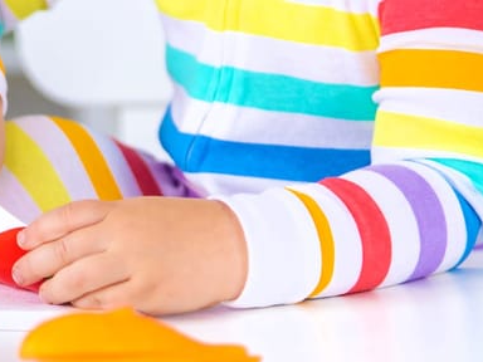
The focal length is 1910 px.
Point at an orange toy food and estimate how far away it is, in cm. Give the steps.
Pixel: (121, 361)
Opposite edges: (20, 356), (259, 361)
Span in the image = √((259 - 20)² + (361 - 356)²) = 239 px
Real span ≈ 8.3 cm
Depth = focal length × real span / span in the image = 1910 × 8.3 / 239 = 66.3 cm
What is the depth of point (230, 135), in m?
1.15
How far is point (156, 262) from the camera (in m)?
0.85
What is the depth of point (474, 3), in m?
0.98
